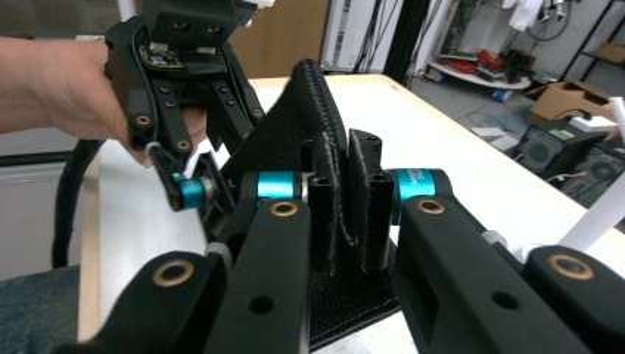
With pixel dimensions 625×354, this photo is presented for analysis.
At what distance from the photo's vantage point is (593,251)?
350 millimetres

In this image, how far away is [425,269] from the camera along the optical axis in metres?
0.065

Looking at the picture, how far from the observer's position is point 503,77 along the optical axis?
253.8cm

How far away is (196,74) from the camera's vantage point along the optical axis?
0.191 meters

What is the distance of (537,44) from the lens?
9.642 ft

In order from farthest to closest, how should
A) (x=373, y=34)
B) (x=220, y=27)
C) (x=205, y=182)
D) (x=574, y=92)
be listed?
(x=574, y=92) → (x=373, y=34) → (x=220, y=27) → (x=205, y=182)

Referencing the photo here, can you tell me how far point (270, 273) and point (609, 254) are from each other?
45.0 centimetres

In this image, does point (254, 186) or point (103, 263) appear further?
point (103, 263)

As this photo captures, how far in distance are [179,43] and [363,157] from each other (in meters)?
0.149

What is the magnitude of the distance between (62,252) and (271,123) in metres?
0.360

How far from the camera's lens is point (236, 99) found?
205mm

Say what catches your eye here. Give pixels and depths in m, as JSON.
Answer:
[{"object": "textured wallet", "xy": [295, 124], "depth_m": 0.137}]

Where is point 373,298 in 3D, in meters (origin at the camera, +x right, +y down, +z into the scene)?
(0.019, 0.038, 0.099)

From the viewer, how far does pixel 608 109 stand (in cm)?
193.9

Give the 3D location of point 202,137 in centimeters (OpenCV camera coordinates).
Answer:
(-7.9, -2.8, 23.2)

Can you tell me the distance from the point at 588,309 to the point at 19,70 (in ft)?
0.917

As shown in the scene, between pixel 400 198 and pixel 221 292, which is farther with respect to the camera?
pixel 400 198

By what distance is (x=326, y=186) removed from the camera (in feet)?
0.283
